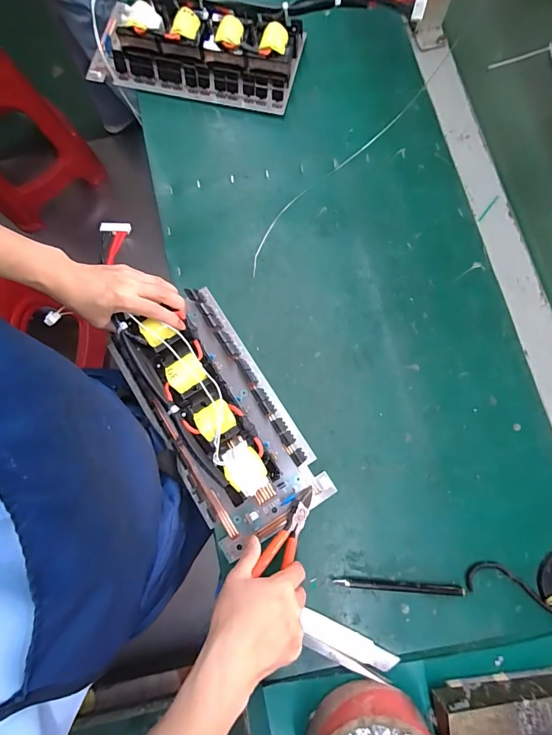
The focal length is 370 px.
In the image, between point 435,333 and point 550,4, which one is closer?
point 435,333

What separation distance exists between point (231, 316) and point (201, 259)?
0.09 m

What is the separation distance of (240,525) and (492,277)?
42.1cm

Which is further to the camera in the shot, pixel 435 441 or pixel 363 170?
pixel 363 170

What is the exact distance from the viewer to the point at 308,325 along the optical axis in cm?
45.7

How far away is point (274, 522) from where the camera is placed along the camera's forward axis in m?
0.40

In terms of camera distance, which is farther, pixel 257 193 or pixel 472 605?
pixel 257 193

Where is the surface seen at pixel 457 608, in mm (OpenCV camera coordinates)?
(188, 250, 383)

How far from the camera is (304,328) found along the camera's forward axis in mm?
457

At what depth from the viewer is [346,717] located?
33.1 centimetres

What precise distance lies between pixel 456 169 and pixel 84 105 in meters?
1.54

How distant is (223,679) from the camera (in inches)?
10.66

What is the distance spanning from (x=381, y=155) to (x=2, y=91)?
1134 mm

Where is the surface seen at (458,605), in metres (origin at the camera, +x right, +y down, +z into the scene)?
(0.189, 0.247, 0.383)

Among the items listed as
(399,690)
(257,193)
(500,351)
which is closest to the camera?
(399,690)

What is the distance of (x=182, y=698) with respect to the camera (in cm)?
26.4

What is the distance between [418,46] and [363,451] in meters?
0.57

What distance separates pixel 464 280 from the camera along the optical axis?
1.496 feet

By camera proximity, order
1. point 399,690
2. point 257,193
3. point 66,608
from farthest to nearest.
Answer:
point 257,193 → point 399,690 → point 66,608

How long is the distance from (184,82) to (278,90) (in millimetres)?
131

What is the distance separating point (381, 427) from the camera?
0.43m

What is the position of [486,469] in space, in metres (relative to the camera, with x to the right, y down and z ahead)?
(0.234, 0.113, 0.411)

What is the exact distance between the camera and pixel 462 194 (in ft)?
1.55
